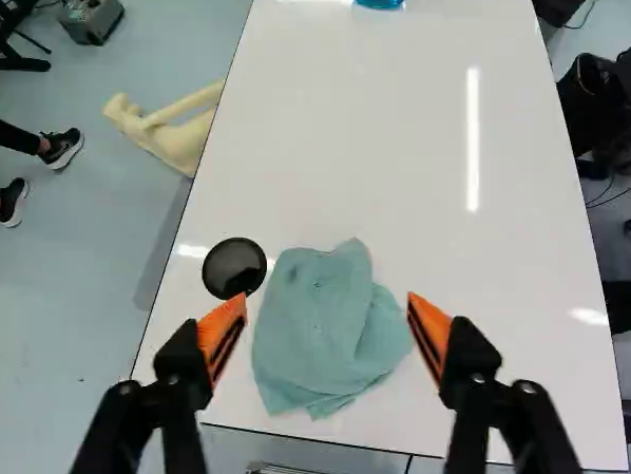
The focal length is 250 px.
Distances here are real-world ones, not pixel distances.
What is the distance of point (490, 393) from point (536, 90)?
0.581 m

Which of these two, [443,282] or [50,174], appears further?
[50,174]

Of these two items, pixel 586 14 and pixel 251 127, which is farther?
pixel 586 14

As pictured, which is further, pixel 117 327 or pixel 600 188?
pixel 600 188

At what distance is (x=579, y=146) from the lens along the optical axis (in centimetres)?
114.5

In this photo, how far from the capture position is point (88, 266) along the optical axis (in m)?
1.175

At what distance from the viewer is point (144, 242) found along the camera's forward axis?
3.969 ft

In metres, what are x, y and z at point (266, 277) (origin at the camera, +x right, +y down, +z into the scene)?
(-0.065, 0.054, 0.334)

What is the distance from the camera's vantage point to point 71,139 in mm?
1378

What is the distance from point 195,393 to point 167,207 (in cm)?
136.2

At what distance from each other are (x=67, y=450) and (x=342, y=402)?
1353 mm

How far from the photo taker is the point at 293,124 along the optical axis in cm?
42.6

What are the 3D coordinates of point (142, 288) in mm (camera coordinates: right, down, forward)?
(-772, 233, 1134)

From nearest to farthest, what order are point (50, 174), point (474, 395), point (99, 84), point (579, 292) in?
point (474, 395) < point (579, 292) < point (50, 174) < point (99, 84)

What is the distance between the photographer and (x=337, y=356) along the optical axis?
23.5 cm

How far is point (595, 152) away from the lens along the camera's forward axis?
1263 millimetres

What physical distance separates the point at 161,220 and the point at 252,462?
3.596ft

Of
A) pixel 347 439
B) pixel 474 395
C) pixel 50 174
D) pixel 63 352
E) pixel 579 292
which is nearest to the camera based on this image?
pixel 474 395

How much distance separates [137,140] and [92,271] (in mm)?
675

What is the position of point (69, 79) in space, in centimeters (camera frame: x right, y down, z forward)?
(-154.7, -98.7, 161.6)

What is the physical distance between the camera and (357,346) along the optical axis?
255mm

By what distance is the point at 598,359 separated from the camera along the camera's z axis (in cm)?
28.7

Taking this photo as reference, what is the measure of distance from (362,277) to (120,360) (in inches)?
48.92
